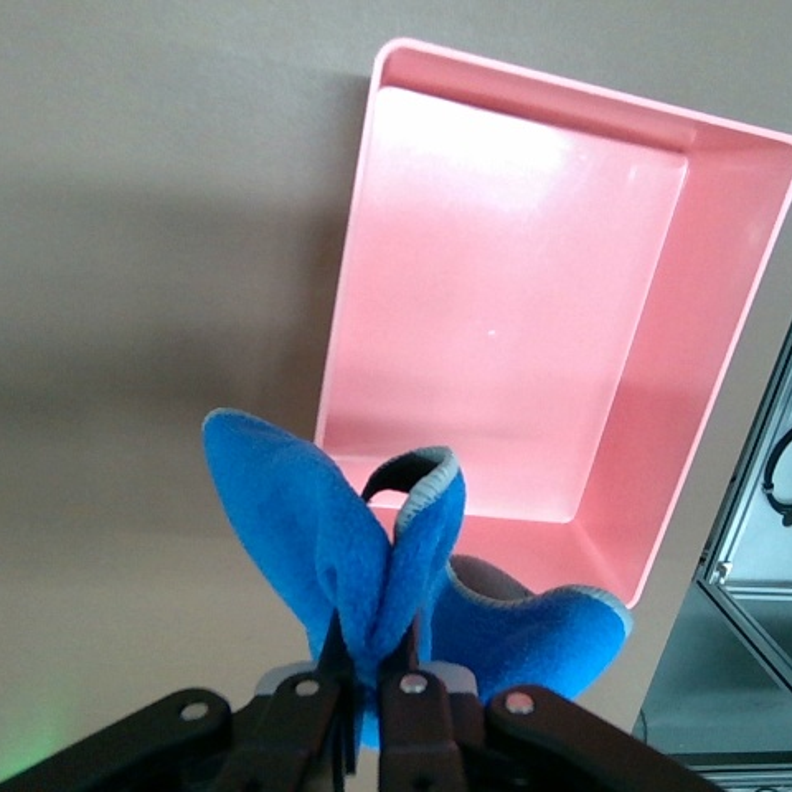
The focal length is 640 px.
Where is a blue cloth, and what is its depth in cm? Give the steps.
Location: (307, 528)
Edges: (311, 649), (462, 478)
Size in pixels = sqrt((462 - 311)^2 + (649 - 478)^2) = 228 px
Actual size ≈ 5.6 cm
Depth = focal length * actual size / size in pixels = 640 * 5.6 / 228 = 15.7 cm
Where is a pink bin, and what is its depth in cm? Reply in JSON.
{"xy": [560, 238], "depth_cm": 44.4}
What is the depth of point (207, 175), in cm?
39.7
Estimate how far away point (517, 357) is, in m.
0.47
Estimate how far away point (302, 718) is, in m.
0.11
